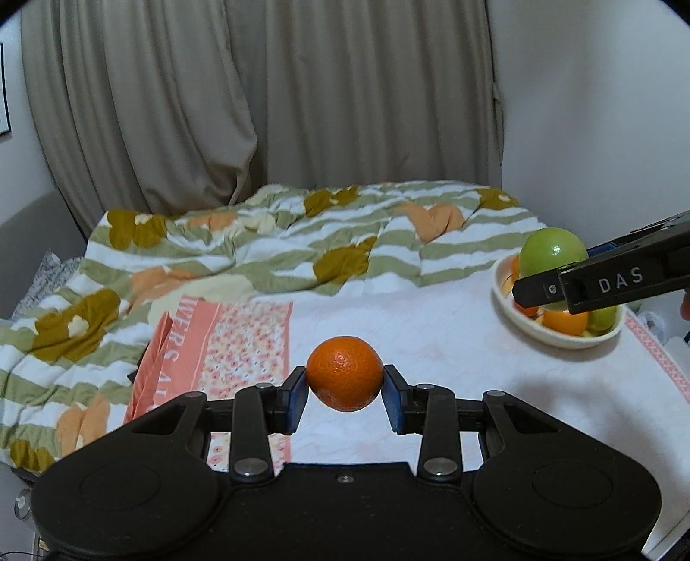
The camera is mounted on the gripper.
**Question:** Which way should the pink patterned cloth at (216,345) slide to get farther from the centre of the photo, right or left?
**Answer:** Left.

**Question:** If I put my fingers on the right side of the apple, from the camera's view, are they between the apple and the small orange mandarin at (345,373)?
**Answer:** No.

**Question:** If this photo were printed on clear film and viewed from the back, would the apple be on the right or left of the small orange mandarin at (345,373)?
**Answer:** Left.

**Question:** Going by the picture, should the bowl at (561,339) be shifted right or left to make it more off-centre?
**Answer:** Right.

